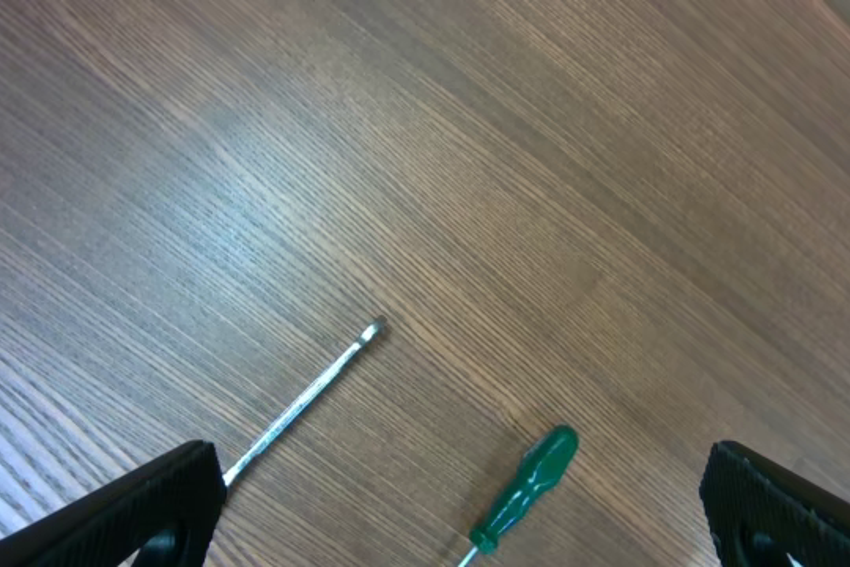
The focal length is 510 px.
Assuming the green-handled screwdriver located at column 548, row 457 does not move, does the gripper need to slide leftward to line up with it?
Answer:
No.
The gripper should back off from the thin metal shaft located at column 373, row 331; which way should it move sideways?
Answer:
right
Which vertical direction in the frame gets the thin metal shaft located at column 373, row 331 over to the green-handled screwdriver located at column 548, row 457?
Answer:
down
